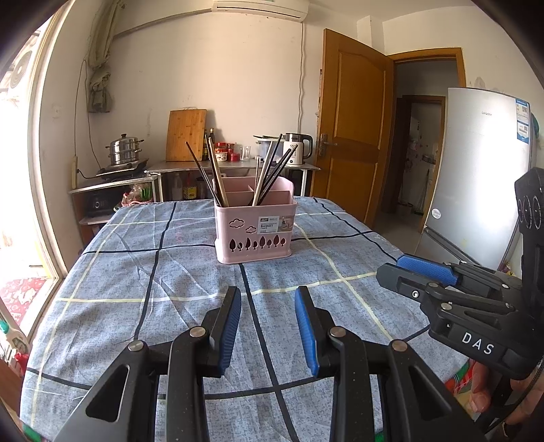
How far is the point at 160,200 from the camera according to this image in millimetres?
1236

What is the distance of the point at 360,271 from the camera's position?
37.4cm

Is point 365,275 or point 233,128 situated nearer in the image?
point 365,275

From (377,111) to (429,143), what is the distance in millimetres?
2448

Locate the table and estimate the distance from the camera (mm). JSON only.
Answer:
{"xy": [112, 272], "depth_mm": 306}

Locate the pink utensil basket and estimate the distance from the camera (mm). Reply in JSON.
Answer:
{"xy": [255, 231], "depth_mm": 371}

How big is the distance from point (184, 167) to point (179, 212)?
31.50 inches

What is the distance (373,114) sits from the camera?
140.8 centimetres

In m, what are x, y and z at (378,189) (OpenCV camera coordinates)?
(1.054, -0.472, 1.787)

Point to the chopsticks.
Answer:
(216,176)

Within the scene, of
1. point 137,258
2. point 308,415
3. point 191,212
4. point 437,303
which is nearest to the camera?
point 437,303

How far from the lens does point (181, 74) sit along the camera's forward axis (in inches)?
47.08

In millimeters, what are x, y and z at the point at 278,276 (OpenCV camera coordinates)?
(15, 65, 354)

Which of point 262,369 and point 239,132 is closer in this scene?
point 262,369

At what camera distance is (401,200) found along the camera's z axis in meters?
3.056

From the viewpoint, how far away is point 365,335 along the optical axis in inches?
9.54

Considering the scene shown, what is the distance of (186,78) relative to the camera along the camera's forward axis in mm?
1226

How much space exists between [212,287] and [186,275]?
0.178 ft

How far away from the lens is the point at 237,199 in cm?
37.8

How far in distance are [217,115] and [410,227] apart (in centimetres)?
286.7
